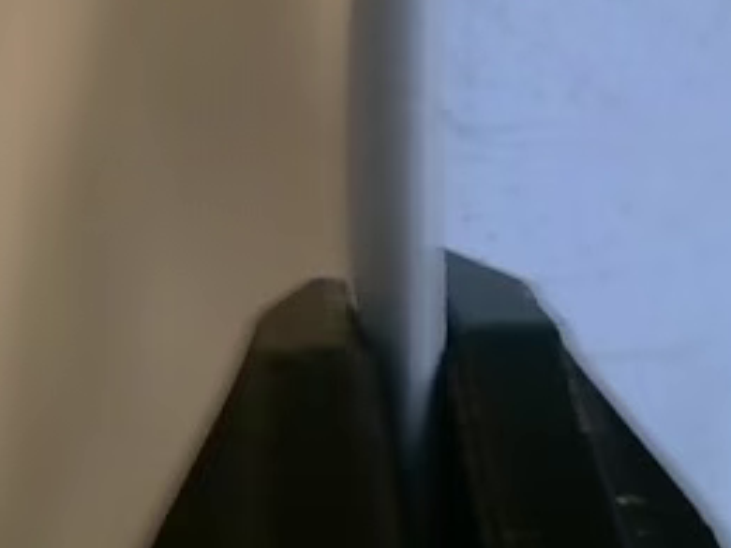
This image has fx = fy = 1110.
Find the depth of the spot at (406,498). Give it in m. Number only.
0.075
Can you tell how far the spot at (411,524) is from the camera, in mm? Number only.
75
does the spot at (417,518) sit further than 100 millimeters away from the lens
no
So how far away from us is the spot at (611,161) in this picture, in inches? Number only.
4.5
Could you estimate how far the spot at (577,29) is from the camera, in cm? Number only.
11.3
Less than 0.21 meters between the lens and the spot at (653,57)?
yes
